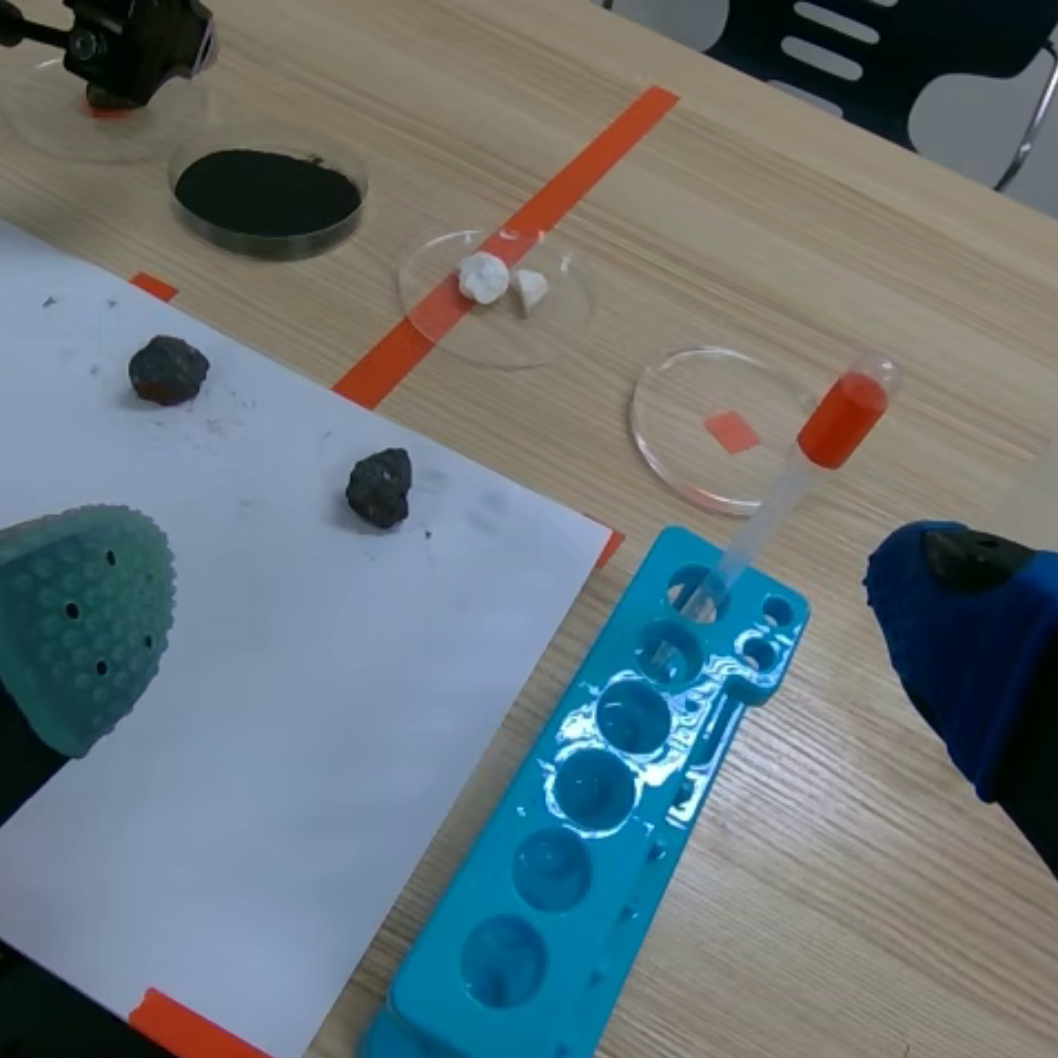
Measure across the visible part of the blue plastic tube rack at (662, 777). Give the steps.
Real span ~ 4.6 cm
Edge pixels: (506, 787), (669, 879)
Span in pixels = sqrt((669 - 506)**2 + (879 - 787)**2) = 187 px
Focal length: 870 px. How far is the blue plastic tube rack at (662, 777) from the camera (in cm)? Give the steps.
Distance = focal length * real span / span in pixels = 870 * 4.6 / 187 = 21.4 cm
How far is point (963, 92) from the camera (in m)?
1.58
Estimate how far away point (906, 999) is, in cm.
27.0
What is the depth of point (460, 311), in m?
0.39
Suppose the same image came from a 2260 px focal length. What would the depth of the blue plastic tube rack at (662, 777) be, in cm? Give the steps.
Distance = focal length * real span / span in pixels = 2260 * 4.6 / 187 = 55.6 cm
